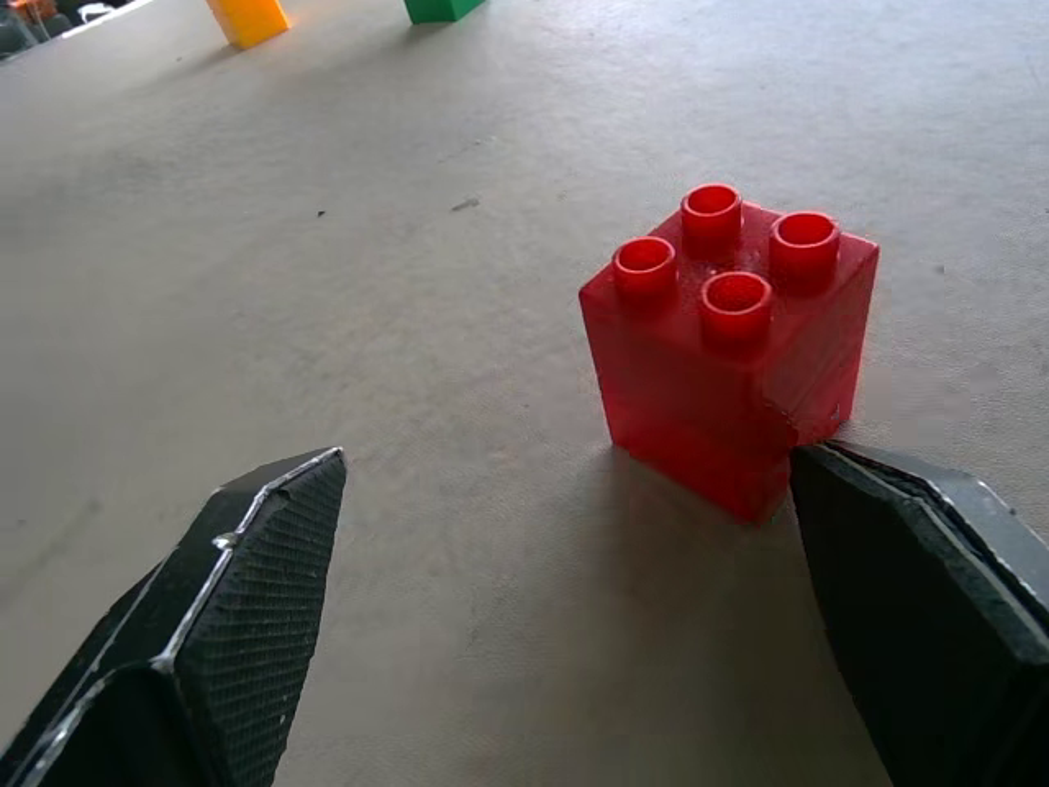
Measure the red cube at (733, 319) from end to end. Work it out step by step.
True size ~ 4.7 cm
Endpoints: (652, 464), (792, 215)
Size in pixels = sqrt((792 - 652)**2 + (464 - 215)**2) = 286 px
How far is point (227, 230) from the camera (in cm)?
22.9
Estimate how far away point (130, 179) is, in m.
0.289
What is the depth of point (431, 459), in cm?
13.1
